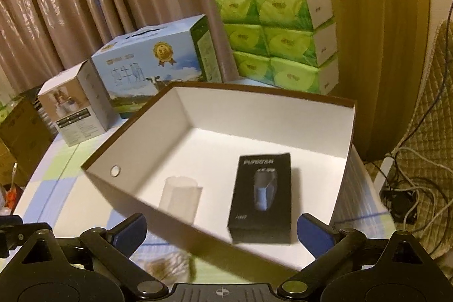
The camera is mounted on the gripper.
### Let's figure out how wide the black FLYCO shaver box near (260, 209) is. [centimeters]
Roughly 7.6 centimeters.

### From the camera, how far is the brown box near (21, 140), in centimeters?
The depth is 100.1 centimeters.

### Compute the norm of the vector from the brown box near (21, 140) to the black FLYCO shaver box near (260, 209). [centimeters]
Somewhere around 132.6 centimeters.

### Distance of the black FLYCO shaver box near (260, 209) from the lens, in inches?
11.9 inches.

